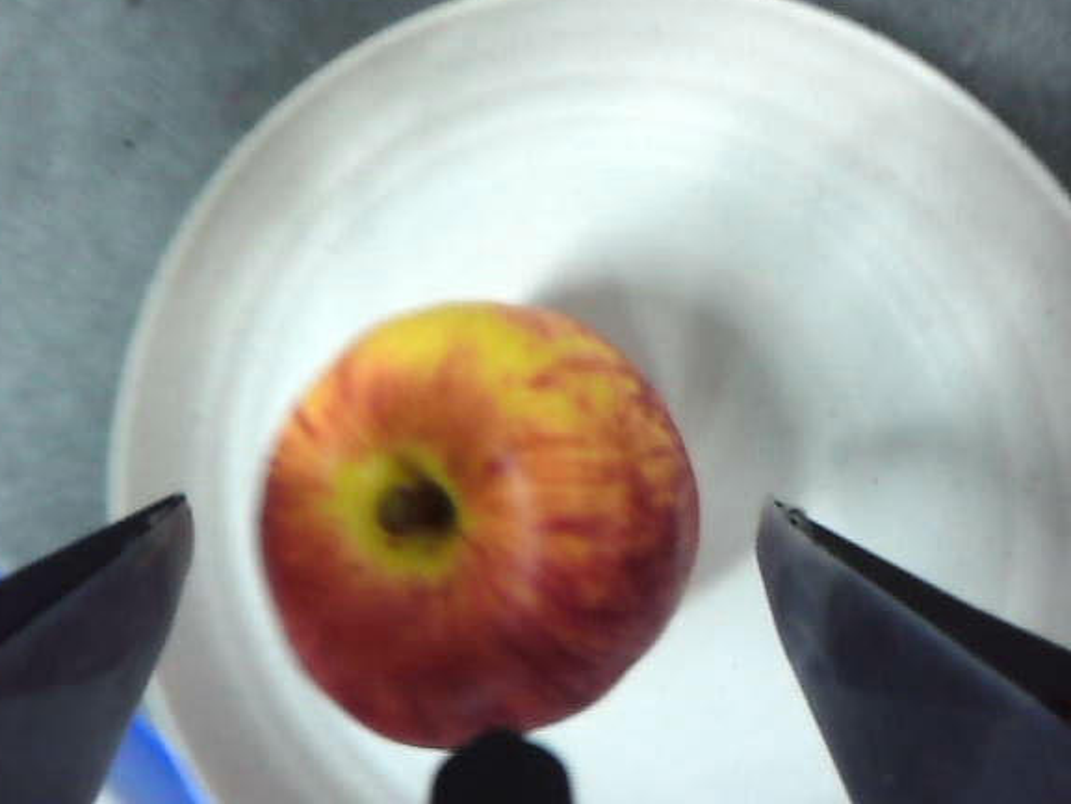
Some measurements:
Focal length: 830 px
> What's the depth of the apple in this frame in m?
Looking through the camera, the apple is about 0.118 meters away.
> How broad is the apple in m?
Measured across, the apple comes to 0.068 meters.
